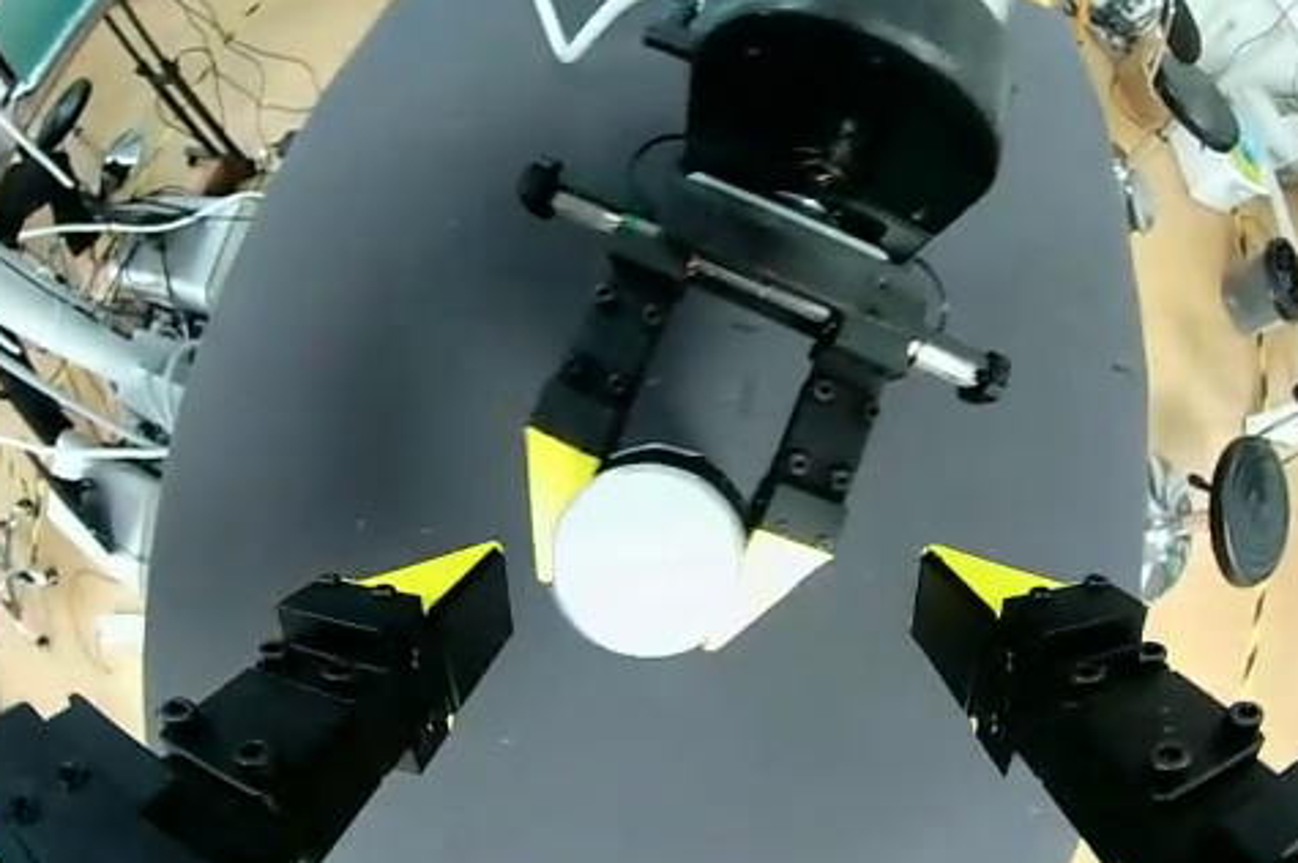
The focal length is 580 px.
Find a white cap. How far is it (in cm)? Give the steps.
Location: (646, 544)
Opposite edges: (555, 537), (736, 582)
Size in pixels = sqrt((736 - 555)^2 + (582 - 537)^2) = 187 px
Real size: about 3.6 cm
Depth = focal length * real size / size in pixels = 580 * 3.6 / 187 = 11.2 cm
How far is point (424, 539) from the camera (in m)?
0.281
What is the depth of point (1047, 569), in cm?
30.1
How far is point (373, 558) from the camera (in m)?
0.274
